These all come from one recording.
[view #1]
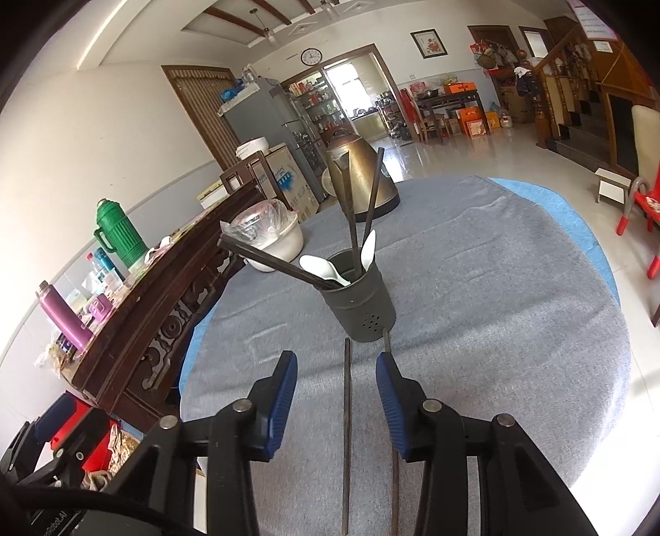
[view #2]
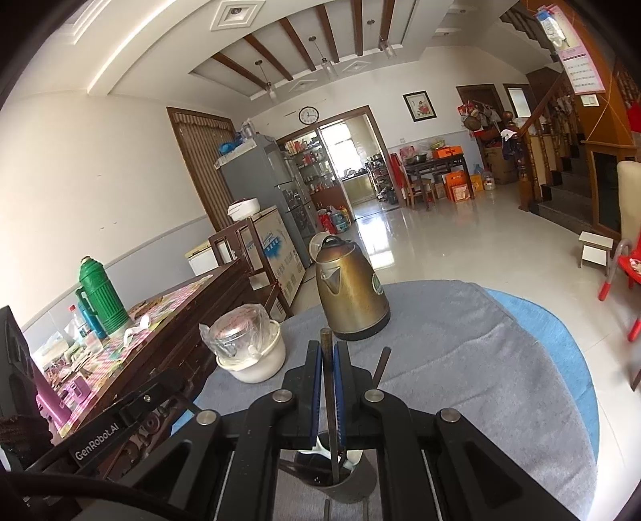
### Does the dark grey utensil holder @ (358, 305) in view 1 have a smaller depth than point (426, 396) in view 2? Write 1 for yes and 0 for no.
1

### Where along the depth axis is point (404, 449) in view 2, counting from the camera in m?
0.054

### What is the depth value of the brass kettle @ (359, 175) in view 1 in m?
0.546

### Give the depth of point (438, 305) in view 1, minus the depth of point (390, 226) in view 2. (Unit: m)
-3.134

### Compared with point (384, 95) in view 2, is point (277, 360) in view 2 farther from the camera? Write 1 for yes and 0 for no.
0

